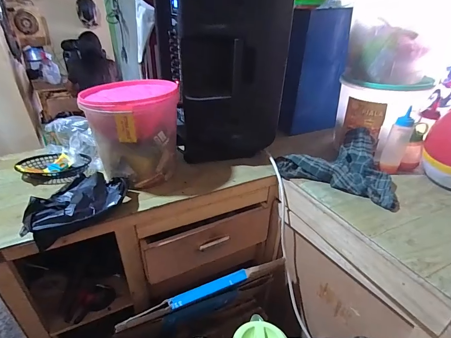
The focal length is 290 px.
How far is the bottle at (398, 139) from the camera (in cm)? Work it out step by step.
Edges: (410, 106), (385, 172)
True size ≈ 20.9 cm
Size in the image = √((410 − 385)² + (172 − 106)²) = 71 px
Depth = focal length × true size / size in the image = 290 × 20.9 / 71 = 85.4 cm
